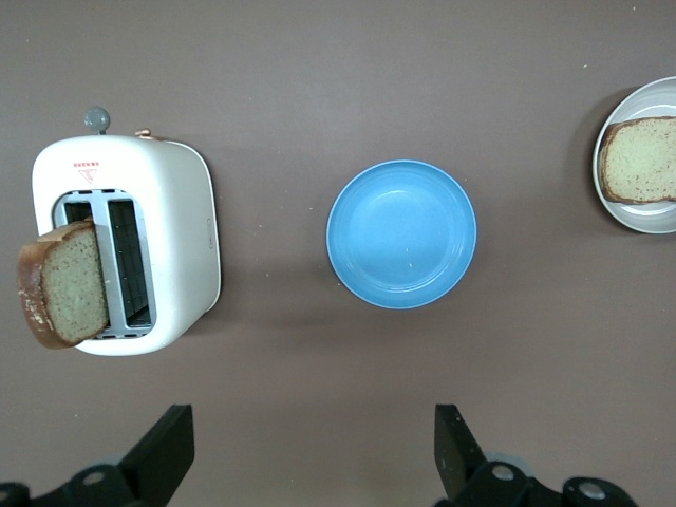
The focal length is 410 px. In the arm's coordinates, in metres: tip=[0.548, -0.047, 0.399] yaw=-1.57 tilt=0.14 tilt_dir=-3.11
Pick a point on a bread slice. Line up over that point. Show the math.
Bread slice: at (61, 289)
Where the gripper would land: (332, 239)
Offset right in the picture: about -0.232 m
Offset up in the picture: about -0.005 m
Picture right, in the arm's axes = (cos(yaw), sin(yaw)) = (cos(-1.57), sin(-1.57)) = (0.001, -1.000)
Picture up, in the arm's axes = (-sin(yaw), cos(yaw)) = (1.000, 0.001)
Move = offset right * picture right + offset up * picture up = -0.232 * (0.001, -1.000) + (-0.005) * (1.000, 0.001) = (-0.005, 0.232) m
Goal = tip + move = (0.548, -0.047) + (-0.005, 0.232) = (0.543, 0.185) m
Length of the move = sqrt((-0.005)^2 + 0.232^2) = 0.232 m
Lined up already (within 0.02 m)? 0.232 >= 0.02, so no
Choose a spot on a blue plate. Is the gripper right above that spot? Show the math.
Blue plate: at (402, 222)
Where the gripper would land: (332, 239)
Offset right in the picture: about 0.096 m
Offset up in the picture: about 0.019 m
Picture right, in the arm's axes = (cos(yaw), sin(yaw)) = (cos(-1.57), sin(-1.57)) = (0.001, -1.000)
Picture up, in the arm's axes = (-sin(yaw), cos(yaw)) = (1.000, 0.001)
Move = offset right * picture right + offset up * picture up = 0.096 * (0.001, -1.000) + 0.019 * (1.000, 0.001) = (0.019, -0.096) m
Goal = tip + move = (0.548, -0.047) + (0.019, -0.096) = (0.567, -0.143) m
Length of the move = sqrt(0.019^2 + (-0.096)^2) = 0.098 m
Lined up (within 0.02 m)? 0.098 >= 0.02, so no
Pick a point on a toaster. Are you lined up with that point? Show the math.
Toaster: at (144, 189)
Where the gripper would land: (332, 239)
Offset right in the picture: about -0.176 m
Offset up in the picture: about 0.077 m
Picture right, in the arm's axes = (cos(yaw), sin(yaw)) = (cos(-1.57), sin(-1.57)) = (0.001, -1.000)
Picture up, in the arm's axes = (-sin(yaw), cos(yaw)) = (1.000, 0.001)
Move = offset right * picture right + offset up * picture up = -0.176 * (0.001, -1.000) + 0.077 * (1.000, 0.001) = (0.077, 0.176) m
Goal = tip + move = (0.548, -0.047) + (0.077, 0.176) = (0.625, 0.129) m
Length of the move = sqrt(0.077^2 + 0.176^2) = 0.192 m
Lined up (within 0.02 m)? 0.192 >= 0.02, so no
